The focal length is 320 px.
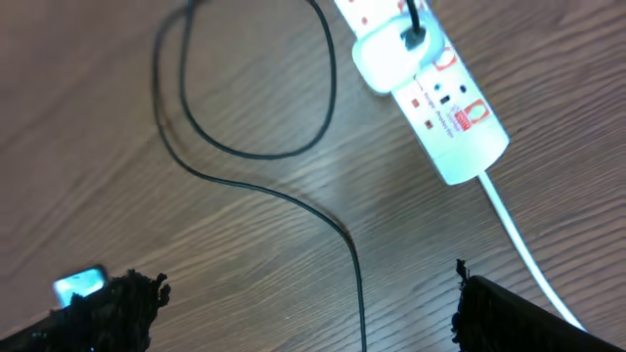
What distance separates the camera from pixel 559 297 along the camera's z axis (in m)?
0.298

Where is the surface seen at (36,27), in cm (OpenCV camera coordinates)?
(-32.2, -17.2, 37.0)

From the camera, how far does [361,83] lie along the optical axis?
310 millimetres

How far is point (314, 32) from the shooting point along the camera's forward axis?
12.31 inches

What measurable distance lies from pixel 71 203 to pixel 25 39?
202 millimetres

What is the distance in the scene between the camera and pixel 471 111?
0.272 m

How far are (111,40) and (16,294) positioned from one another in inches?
14.29

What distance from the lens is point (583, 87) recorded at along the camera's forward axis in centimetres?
27.6

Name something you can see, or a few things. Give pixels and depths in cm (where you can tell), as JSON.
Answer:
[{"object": "thin black charger cable", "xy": [357, 284]}, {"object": "red-marked switches", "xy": [468, 111], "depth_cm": 27.2}, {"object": "white charger block", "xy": [385, 54], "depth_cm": 24.8}, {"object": "white power strip", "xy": [441, 108], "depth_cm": 27.6}]

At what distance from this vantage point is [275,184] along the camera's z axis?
1.111ft

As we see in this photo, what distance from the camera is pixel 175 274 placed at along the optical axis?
14.75 inches

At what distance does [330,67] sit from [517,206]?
0.732 ft

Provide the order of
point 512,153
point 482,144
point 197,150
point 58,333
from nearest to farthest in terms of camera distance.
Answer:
point 58,333, point 482,144, point 512,153, point 197,150

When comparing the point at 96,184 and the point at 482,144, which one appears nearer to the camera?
the point at 482,144

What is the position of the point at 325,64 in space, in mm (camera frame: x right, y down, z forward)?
(15, -109, 314)

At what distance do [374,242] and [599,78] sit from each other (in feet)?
0.805

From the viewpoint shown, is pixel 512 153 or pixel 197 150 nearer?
pixel 512 153

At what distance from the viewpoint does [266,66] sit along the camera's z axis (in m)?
0.326
